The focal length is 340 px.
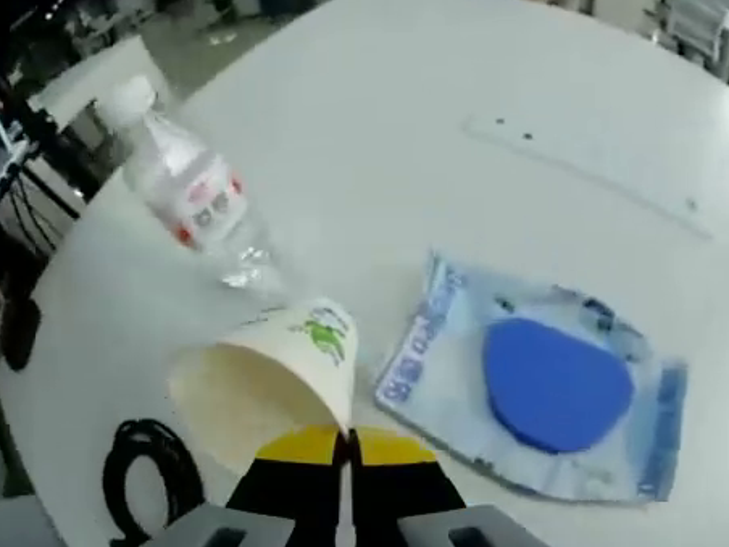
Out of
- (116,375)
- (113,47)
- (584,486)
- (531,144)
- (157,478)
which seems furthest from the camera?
(113,47)

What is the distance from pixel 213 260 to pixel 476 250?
191 millimetres

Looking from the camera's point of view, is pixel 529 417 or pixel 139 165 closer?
pixel 139 165

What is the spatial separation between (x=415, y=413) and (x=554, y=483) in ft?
0.321

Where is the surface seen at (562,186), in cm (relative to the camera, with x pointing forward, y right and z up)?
(26.3, 17.8, 7.7)

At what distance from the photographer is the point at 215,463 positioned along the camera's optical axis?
195 millimetres

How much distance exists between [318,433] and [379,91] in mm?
383

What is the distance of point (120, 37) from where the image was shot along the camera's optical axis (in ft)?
10.825

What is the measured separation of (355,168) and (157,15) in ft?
18.933

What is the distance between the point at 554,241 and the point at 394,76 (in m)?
0.288

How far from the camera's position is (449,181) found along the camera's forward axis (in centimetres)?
28.3

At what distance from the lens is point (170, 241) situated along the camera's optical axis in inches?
11.97

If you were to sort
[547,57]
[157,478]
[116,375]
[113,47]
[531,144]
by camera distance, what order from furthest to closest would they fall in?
[113,47] → [547,57] → [531,144] → [116,375] → [157,478]

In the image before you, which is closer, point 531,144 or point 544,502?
point 544,502

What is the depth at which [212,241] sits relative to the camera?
197mm

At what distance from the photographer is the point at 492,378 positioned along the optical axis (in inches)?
7.36

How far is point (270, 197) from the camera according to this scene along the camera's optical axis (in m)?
0.306

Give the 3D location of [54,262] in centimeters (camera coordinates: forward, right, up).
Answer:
(33.8, -44.1, 1.8)

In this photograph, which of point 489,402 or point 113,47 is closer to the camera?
point 489,402

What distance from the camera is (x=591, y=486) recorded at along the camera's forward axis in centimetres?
14.0

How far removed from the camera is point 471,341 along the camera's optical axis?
0.203m

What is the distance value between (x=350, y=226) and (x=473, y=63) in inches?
12.23

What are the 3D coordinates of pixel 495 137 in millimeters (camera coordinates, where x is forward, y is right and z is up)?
(302, 131, 133)
